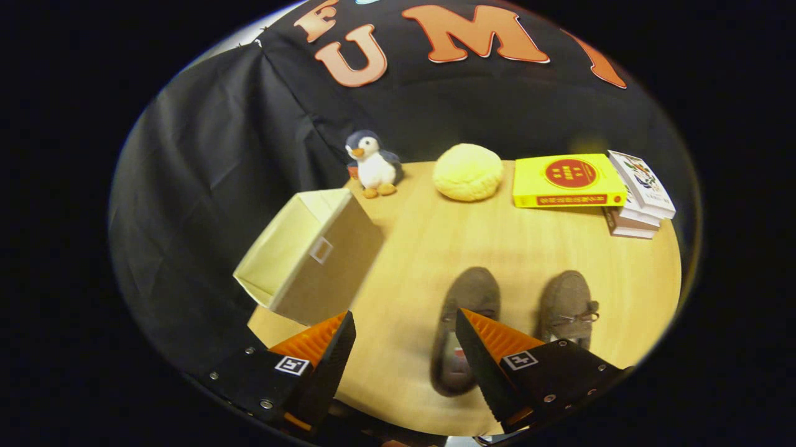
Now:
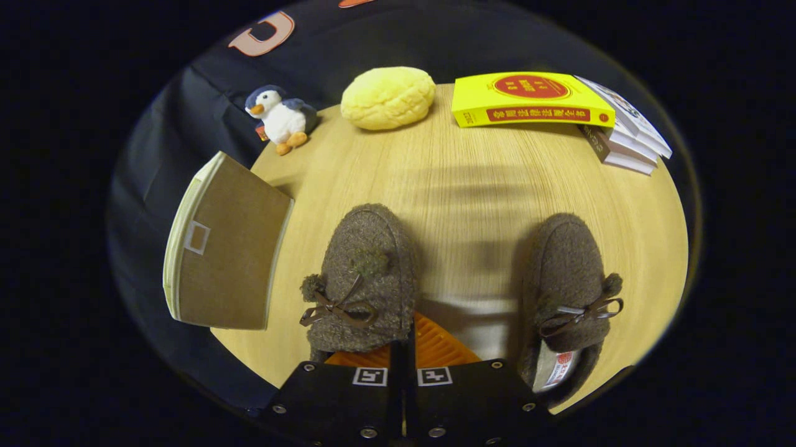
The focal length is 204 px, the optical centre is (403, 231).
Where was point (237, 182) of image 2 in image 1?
[357, 218]
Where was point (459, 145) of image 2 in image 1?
[514, 222]
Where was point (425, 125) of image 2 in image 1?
[492, 202]
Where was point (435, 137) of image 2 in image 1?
[498, 213]
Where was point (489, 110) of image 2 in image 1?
[538, 197]
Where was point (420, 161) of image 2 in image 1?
[487, 230]
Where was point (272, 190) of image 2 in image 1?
[375, 229]
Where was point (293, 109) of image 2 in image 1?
[388, 162]
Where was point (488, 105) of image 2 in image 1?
[538, 193]
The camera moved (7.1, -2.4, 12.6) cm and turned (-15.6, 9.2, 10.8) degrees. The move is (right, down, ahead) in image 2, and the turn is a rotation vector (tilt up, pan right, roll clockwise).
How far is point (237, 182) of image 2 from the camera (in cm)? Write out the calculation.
In image 1: (357, 218)
Lens distortion: too large to triangulate
Depth ≈ 19.9 cm
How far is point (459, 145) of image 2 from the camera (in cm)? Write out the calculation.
In image 1: (514, 222)
Lens distortion: too large to triangulate
Depth ≈ 26.2 cm
